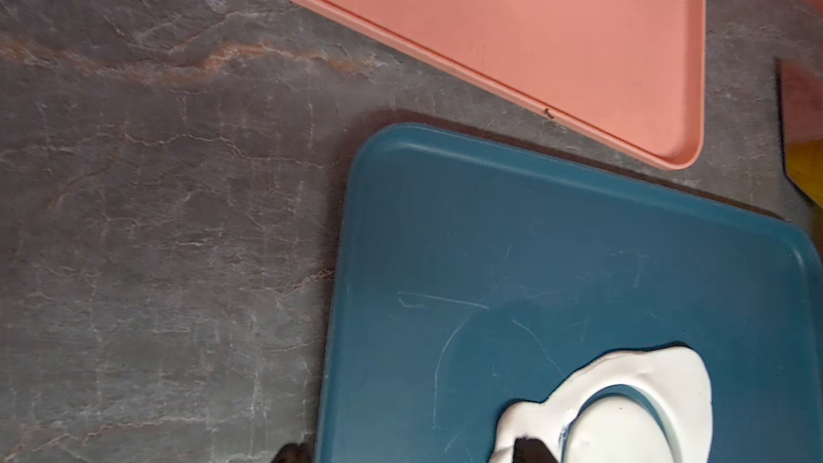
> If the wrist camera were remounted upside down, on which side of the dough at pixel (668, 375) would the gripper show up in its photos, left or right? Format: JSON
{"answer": "right"}
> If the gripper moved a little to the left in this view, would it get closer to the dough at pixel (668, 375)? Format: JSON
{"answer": "no"}
